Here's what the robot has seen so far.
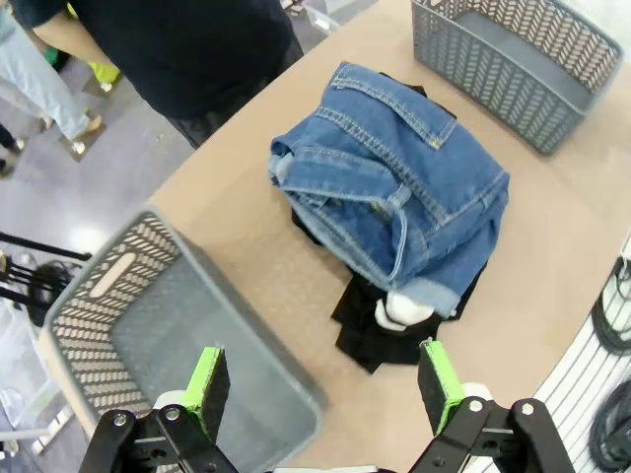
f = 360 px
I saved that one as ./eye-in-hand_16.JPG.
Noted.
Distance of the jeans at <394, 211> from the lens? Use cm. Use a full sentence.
The distance from the camera to the jeans at <394, 211> is 30.4 cm.

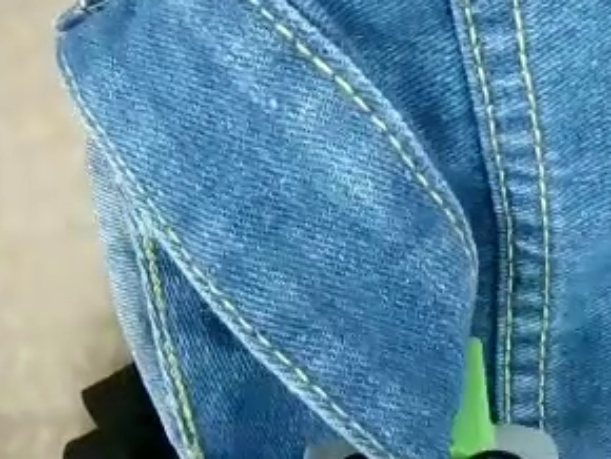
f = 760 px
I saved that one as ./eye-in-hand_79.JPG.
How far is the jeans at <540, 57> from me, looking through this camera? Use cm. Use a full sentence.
In camera coordinates, the jeans at <540, 57> have a depth of 11.8 cm.

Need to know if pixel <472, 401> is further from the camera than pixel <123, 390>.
No.

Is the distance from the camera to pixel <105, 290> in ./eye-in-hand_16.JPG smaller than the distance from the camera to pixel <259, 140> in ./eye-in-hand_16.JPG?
Yes.

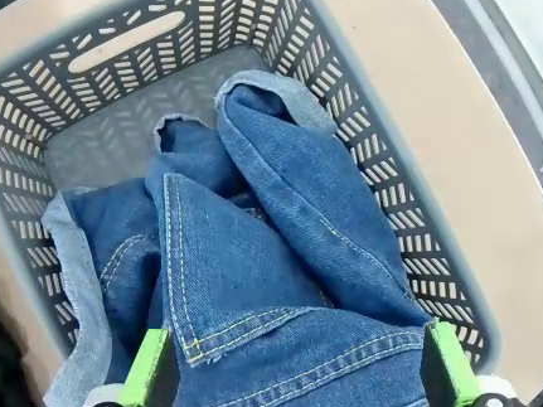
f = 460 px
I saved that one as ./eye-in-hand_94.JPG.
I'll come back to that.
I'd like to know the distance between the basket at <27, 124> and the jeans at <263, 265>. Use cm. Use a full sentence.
The real-world distance between the basket at <27, 124> and the jeans at <263, 265> is approximately 19.5 cm.

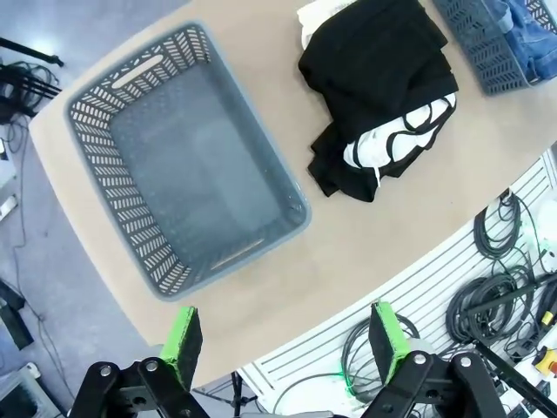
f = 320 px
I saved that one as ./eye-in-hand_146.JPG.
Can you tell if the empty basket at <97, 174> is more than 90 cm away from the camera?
No.

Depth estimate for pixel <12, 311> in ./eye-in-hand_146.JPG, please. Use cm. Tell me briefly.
The camera depth at pixel <12, 311> in ./eye-in-hand_146.JPG is 127.4 cm.

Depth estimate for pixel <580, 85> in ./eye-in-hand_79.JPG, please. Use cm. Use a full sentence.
In camera coordinates, pixel <580, 85> in ./eye-in-hand_79.JPG has a depth of 11.9 cm.

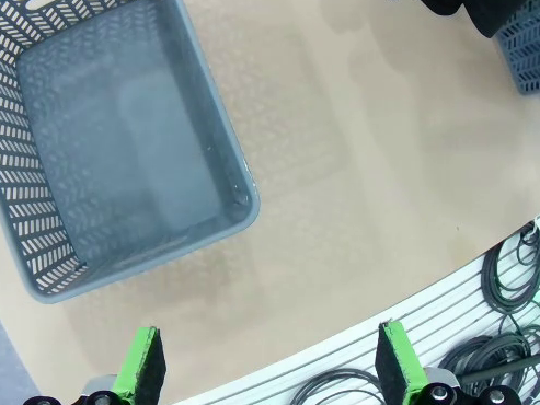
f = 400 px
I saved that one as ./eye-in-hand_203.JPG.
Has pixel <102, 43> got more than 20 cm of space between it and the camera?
Yes.

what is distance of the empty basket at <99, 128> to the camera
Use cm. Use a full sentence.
The photo places the empty basket at <99, 128> at a depth of 42.0 cm.

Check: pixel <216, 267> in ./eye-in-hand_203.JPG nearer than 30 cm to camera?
No.

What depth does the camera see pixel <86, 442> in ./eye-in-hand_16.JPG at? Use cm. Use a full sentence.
Seen from the camera, pixel <86, 442> in ./eye-in-hand_16.JPG lies at a depth of 125.2 cm.

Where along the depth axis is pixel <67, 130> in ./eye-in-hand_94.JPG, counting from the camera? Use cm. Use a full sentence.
Pixel <67, 130> in ./eye-in-hand_94.JPG has a depth from the camera of 33.9 cm.

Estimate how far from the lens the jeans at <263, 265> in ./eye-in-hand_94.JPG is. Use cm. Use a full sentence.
The camera depth at the jeans at <263, 265> in ./eye-in-hand_94.JPG is 25.8 cm.

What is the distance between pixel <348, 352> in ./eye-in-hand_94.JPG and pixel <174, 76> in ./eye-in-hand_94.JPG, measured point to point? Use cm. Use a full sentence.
The direct distance between pixel <348, 352> in ./eye-in-hand_94.JPG and pixel <174, 76> in ./eye-in-hand_94.JPG works out to 25.5 cm.

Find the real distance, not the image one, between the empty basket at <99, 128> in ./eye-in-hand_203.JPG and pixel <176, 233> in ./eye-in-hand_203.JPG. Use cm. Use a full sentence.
The estimated distance from pixel <176, 233> in ./eye-in-hand_203.JPG to the empty basket at <99, 128> in ./eye-in-hand_203.JPG is 15.1 cm.

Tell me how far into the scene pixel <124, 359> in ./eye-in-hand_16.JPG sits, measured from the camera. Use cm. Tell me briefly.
Pixel <124, 359> in ./eye-in-hand_16.JPG appears at a camera distance of 45.0 cm.

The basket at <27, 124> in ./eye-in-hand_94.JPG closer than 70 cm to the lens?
Yes.

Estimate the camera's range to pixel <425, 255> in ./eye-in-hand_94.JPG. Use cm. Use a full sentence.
Pixel <425, 255> in ./eye-in-hand_94.JPG has a depth from the camera of 28.2 cm.

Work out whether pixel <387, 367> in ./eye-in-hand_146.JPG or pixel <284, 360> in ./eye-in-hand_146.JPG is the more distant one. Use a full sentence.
Seen from the camera, of pixel <387, 367> in ./eye-in-hand_146.JPG and pixel <284, 360> in ./eye-in-hand_146.JPG the further one is pixel <284, 360> in ./eye-in-hand_146.JPG.

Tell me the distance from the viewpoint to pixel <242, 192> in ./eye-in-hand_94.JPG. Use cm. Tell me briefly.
The depth of pixel <242, 192> in ./eye-in-hand_94.JPG is 29.7 cm.

